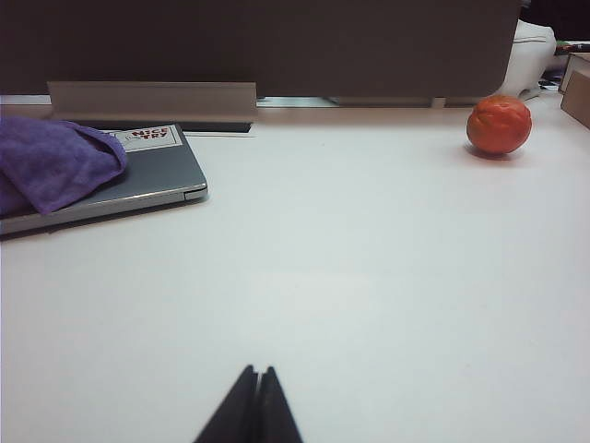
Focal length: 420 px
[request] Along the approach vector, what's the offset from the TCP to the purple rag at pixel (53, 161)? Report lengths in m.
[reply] 0.316 metres more.
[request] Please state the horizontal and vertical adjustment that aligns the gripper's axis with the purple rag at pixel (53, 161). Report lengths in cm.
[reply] Move 24.0 centimetres to the left and 8.6 centimetres down.
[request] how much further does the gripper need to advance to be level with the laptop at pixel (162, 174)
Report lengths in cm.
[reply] 37.1 centimetres or so.
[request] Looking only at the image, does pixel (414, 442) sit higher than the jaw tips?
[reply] No.
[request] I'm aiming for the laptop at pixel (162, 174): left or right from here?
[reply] For the laptop at pixel (162, 174), it's left.
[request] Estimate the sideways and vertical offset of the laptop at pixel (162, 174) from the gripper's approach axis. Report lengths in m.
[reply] Aligning the claw with the laptop at pixel (162, 174) in the end effector's frame takes 0.156 metres to the left and 0.125 metres down.
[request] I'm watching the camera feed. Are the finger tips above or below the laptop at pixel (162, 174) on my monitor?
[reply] In the picture, the finger tips are below the laptop at pixel (162, 174).
